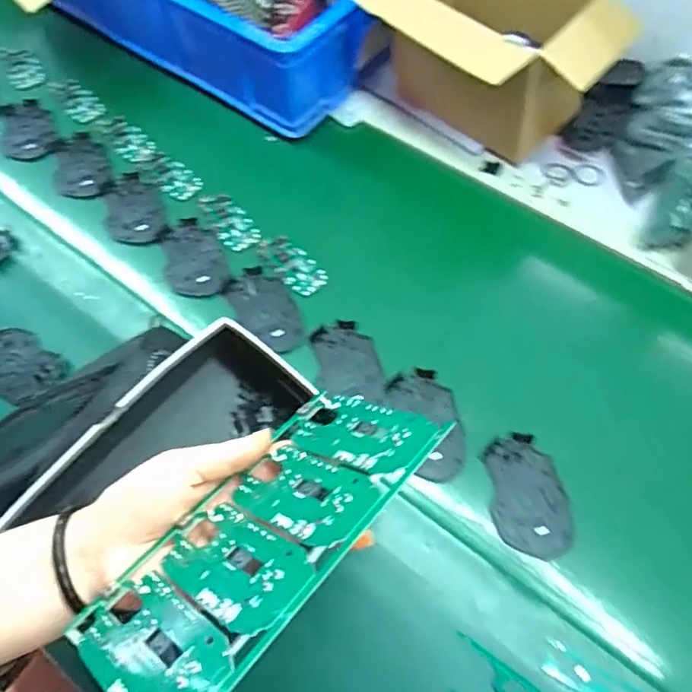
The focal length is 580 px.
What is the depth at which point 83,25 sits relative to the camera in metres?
0.91

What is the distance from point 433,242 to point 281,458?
455 mm

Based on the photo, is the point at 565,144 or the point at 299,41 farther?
the point at 565,144

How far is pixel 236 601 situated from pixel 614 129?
0.74 m

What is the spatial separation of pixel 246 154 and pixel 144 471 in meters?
0.57

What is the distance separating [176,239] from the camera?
71.8 centimetres

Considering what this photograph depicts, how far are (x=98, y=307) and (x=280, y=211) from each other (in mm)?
262

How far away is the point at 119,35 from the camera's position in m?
0.89

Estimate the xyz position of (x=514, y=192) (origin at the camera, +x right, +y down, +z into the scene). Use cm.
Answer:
(21.5, -19.6, 73.5)

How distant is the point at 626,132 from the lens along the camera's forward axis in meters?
0.74

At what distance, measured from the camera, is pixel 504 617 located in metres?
0.50

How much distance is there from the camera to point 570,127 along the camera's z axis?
75.2 centimetres

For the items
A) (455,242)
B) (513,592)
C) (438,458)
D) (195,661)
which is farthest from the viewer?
(455,242)

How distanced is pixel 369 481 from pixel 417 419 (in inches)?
1.89

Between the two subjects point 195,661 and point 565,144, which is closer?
point 195,661

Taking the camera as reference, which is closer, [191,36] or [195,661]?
[195,661]

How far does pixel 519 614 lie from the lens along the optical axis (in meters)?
0.50

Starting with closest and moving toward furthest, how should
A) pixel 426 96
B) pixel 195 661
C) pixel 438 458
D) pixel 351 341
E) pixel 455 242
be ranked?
pixel 195 661 → pixel 438 458 → pixel 351 341 → pixel 455 242 → pixel 426 96

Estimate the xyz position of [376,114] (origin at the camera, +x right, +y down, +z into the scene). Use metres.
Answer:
(0.044, -0.327, 0.816)

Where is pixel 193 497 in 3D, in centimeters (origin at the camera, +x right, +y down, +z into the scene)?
(-8.5, 8.5, 32.3)

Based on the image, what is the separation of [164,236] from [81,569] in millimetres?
490

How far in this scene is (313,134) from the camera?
0.80 m

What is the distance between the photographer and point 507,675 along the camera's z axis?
1.563 feet
